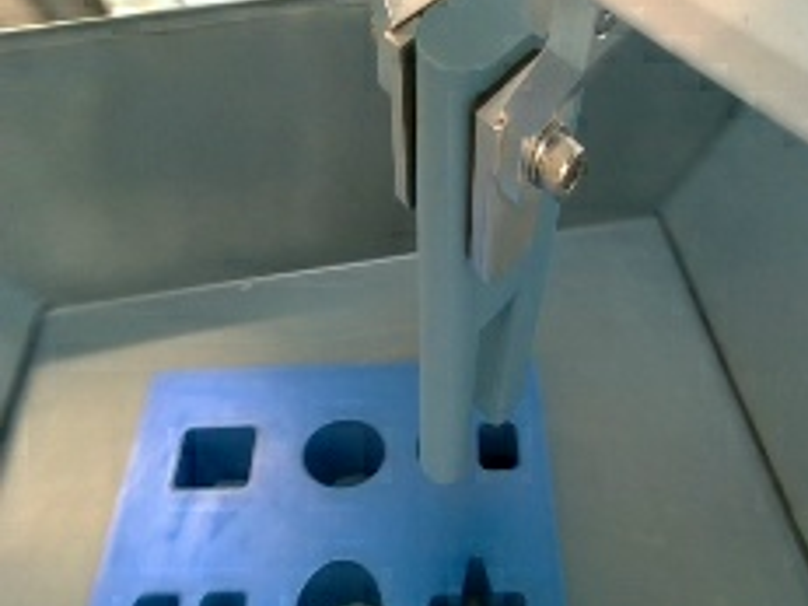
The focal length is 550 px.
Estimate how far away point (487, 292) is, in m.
0.172
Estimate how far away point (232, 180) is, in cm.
38.8
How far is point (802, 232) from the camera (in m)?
0.352
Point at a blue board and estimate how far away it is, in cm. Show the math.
Location: (264, 506)
Edges: (106, 563), (557, 563)
Span in pixels = 557 - 106 = 451 px
Actual span ≈ 22.3 cm
Distance from the camera = focal length · actual span / span in pixels = 550 · 22.3 / 451 = 27.2 cm
